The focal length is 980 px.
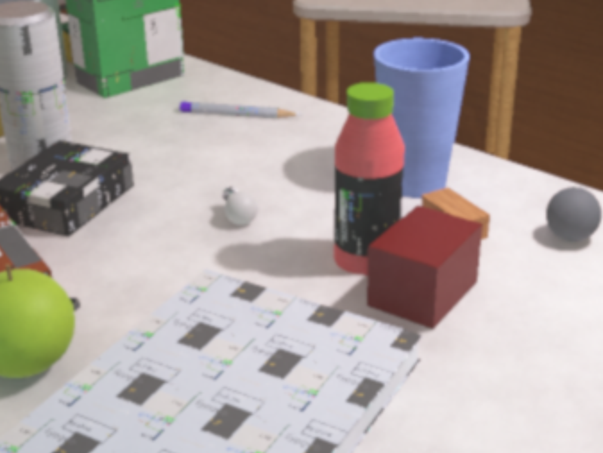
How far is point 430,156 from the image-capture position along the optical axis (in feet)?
2.468

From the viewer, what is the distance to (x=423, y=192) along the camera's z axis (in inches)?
30.33

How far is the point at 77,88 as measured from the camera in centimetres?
98.5

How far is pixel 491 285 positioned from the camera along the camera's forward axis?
2.178 ft

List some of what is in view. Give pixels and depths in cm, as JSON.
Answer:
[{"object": "can", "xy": [27, 77], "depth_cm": 77.1}, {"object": "bottle", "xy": [365, 174], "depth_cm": 63.9}, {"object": "ball", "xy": [573, 213], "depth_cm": 68.8}]

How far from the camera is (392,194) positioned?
0.652 meters

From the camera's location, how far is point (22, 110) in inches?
30.84

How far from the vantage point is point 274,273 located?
681 millimetres

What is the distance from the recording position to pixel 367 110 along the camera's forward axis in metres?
0.625
